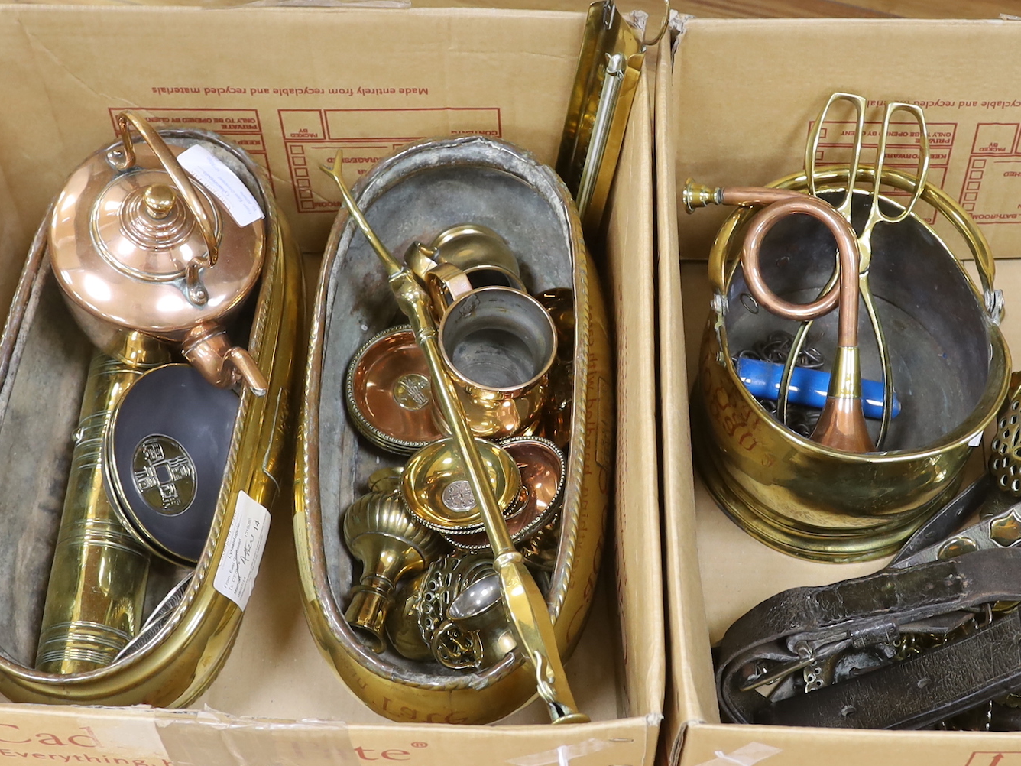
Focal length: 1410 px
1. Tell me if the copper kettle at (160, 251) is wider than 0.16 meters.
Yes.
